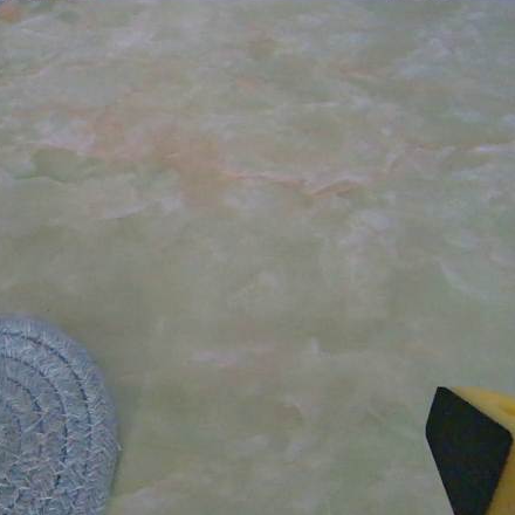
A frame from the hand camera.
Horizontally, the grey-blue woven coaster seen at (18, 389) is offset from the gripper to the left.
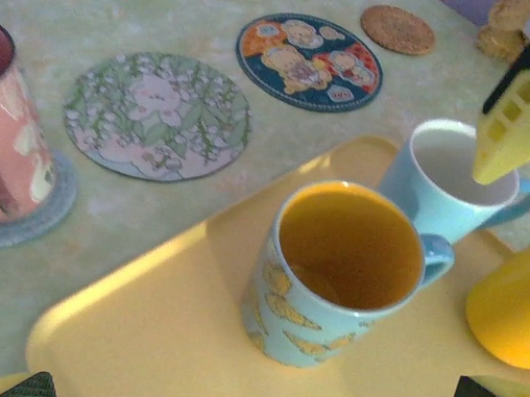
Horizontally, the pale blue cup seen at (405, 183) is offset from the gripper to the right.
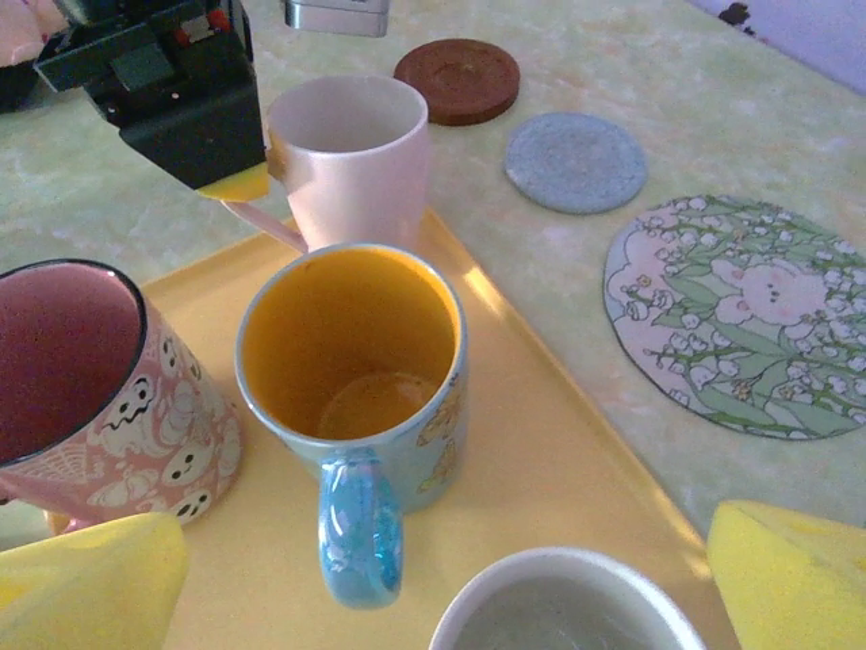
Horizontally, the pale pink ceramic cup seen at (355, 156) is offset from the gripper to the left.
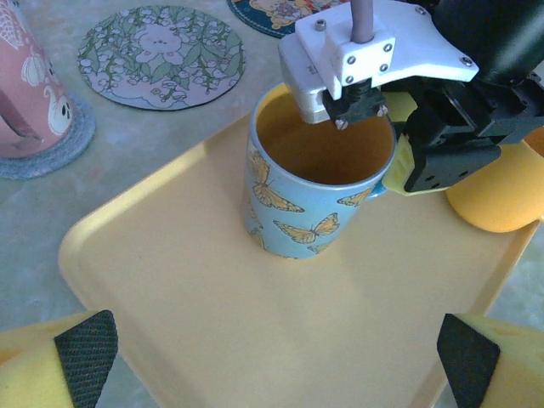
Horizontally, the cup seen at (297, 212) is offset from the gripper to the right.
